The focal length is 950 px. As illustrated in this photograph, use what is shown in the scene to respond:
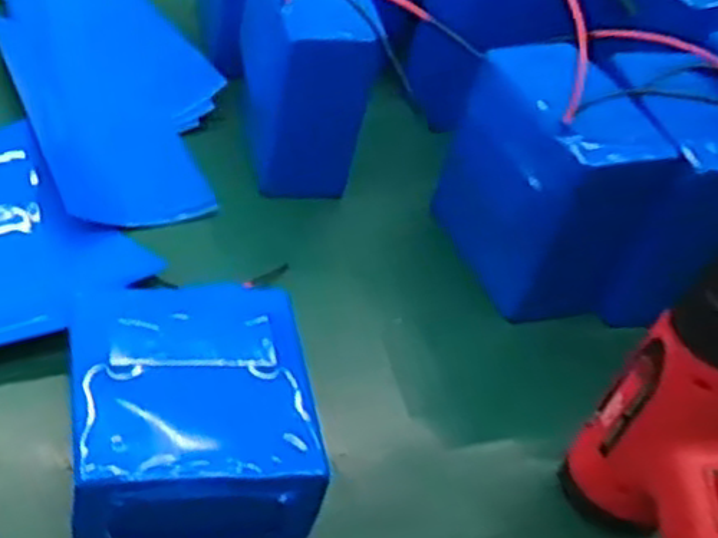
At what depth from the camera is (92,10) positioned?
0.85 meters

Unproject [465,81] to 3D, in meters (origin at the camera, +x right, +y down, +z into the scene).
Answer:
(0.071, -0.132, 0.738)

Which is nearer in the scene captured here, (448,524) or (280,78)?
(448,524)

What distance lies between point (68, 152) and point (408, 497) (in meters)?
0.36

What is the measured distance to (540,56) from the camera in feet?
2.27

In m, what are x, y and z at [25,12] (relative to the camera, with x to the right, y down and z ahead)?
(-0.303, -0.234, 0.853)

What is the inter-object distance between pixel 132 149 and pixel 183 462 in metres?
0.35

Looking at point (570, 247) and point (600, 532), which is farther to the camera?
point (570, 247)

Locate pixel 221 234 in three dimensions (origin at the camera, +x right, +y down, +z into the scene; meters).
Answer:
(-0.114, -0.028, 0.785)

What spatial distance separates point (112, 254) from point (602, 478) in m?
0.36

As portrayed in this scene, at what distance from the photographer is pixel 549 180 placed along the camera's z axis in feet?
2.21

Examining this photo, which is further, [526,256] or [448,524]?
[526,256]

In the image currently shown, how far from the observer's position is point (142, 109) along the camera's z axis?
2.609ft

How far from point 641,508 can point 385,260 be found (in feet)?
0.89

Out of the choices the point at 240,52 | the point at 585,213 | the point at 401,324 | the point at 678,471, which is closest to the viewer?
the point at 678,471

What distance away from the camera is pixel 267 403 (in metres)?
0.53

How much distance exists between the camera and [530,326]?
2.319ft

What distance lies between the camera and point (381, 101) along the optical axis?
0.75 metres

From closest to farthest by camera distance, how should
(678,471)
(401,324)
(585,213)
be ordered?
(678,471) < (585,213) < (401,324)

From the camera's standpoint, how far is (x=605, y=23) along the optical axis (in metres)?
0.79

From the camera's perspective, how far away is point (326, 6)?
0.70 m

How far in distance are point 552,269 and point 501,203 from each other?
5.9cm

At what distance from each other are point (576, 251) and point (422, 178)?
17.2 centimetres
